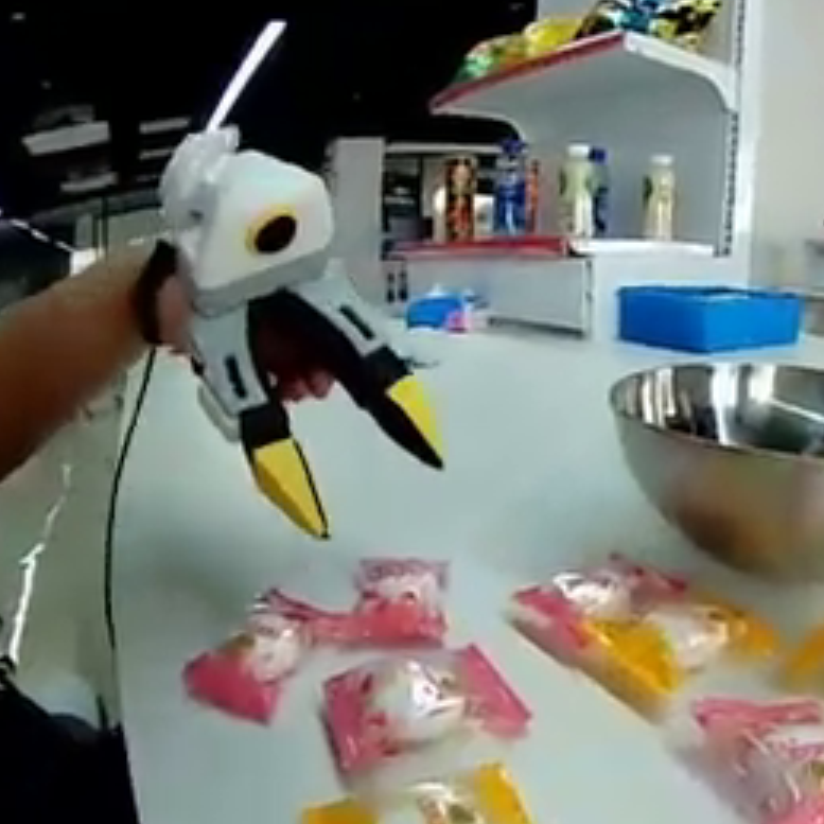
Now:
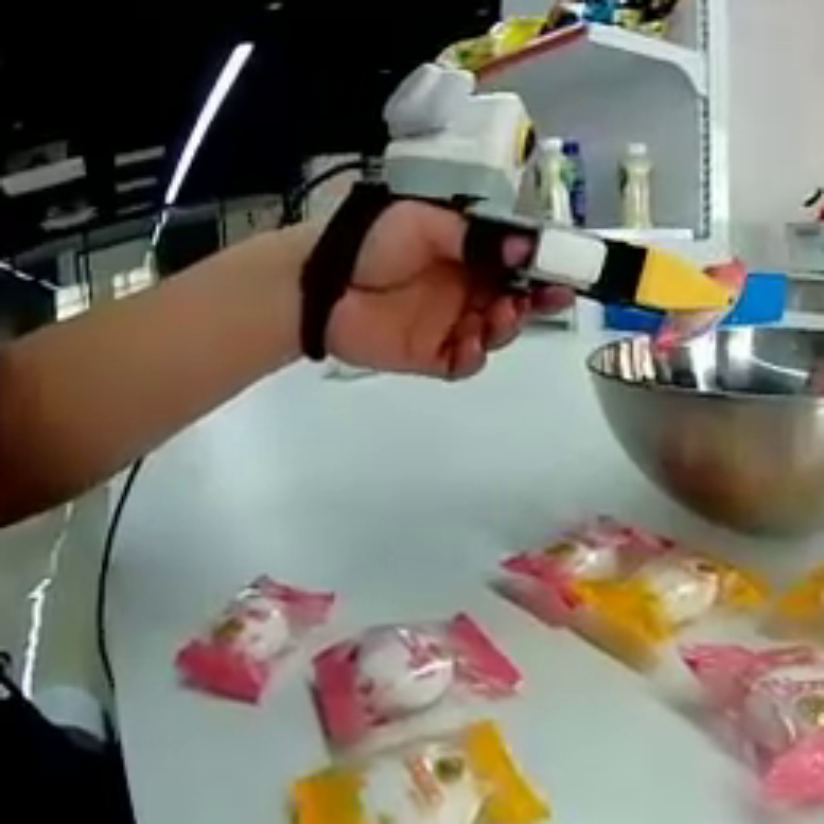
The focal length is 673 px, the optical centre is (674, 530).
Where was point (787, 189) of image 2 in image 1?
[809, 207]
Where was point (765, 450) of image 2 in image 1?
[781, 505]
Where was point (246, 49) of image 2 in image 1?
[278, 27]
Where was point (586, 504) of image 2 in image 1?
[600, 539]
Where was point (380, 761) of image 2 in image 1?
[392, 798]
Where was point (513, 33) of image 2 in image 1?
[547, 35]
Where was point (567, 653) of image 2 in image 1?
[578, 695]
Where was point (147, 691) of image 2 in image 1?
[155, 705]
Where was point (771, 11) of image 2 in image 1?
[805, 28]
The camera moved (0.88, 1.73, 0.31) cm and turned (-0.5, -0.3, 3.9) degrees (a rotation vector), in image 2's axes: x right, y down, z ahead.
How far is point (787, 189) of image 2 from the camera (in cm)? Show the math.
Same point in image 1: (809, 207)
Lens distortion: too large to triangulate
Estimated depth ≈ 290.9 cm
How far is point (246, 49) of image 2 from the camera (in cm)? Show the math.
Same point in image 1: (278, 27)
Lens distortion: too large to triangulate
Estimated depth ≈ 292.1 cm
